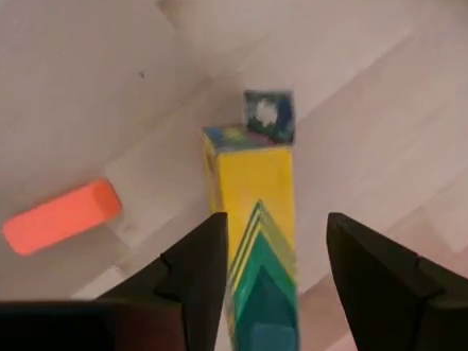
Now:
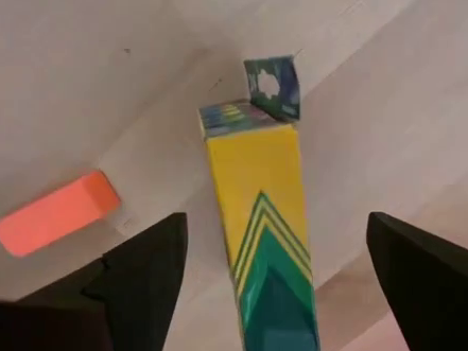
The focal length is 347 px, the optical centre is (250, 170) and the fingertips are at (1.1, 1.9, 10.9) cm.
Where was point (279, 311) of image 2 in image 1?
[267, 306]
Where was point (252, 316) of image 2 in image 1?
[243, 310]
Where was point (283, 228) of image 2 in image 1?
[275, 233]
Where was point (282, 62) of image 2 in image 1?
[283, 93]
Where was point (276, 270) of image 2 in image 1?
[266, 270]
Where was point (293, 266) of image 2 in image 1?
[281, 268]
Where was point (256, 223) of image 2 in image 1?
[252, 228]
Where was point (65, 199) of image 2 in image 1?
[72, 203]
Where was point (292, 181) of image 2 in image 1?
[285, 194]
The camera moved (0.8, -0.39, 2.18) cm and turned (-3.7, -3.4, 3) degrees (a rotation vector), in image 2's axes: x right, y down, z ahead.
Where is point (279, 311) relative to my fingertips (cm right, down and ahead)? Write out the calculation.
Match in image 1: (267, 306)
Lens distortion: small
Corrected for the turn = (267, 306) rotated by (3.7, 3.4, -3) degrees = (294, 280)
Parallax in y = 280 - 311 = -31 px
Pixels from centre = 280 - 170 = 110 px
Depth = (focal length * move down - pixels from centre * move ahead) / parallax = (347 * (-0.39) - 110 * 2.18) / (-31) = (-135.33 - 239.8) / (-31) = -375.13 / (-31) = 12.1 cm
Right of the camera = (x - centre x) * depth / focal length = (279 - 250) * 12.1 / 347 = 1.0 cm
Down from the camera = (y - centre y) * depth / focal length = (311 - 170) * 12.1 / 347 = 4.9 cm
Offset = (right, down, depth) - fingertips = (1.0, 4.9, 12.1) - (1.1, 1.9, 10.9) = (-0.1, 3.0, 1.2) cm
If I closed now, would that point be between the fingertips? no
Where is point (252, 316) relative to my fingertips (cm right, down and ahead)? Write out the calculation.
Match in image 1: (243, 310)
Lens distortion: small
Corrected for the turn = (243, 310) rotated by (3.7, 3.4, -3) degrees = (270, 284)
Parallax in y = 284 - 316 = -32 px
Pixels from centre = 284 - 170 = 114 px
Depth = (focal length * move down - pixels from centre * move ahead) / parallax = (347 * (-0.39) - 114 * 2.18) / (-32) = (-135.33 - 248.52) / (-32) = -383.85 / (-32) = 12.0 cm
Right of the camera = (x - centre x) * depth / focal length = (252 - 250) * 12.0 / 347 = 0.1 cm
Down from the camera = (y - centre y) * depth / focal length = (316 - 170) * 12.0 / 347 = 5.0 cm
Offset = (right, down, depth) - fingertips = (0.1, 5.0, 12.0) - (1.1, 1.9, 10.9) = (-1.0, 3.1, 1.1) cm
If I closed now, would that point be between the fingertips? no
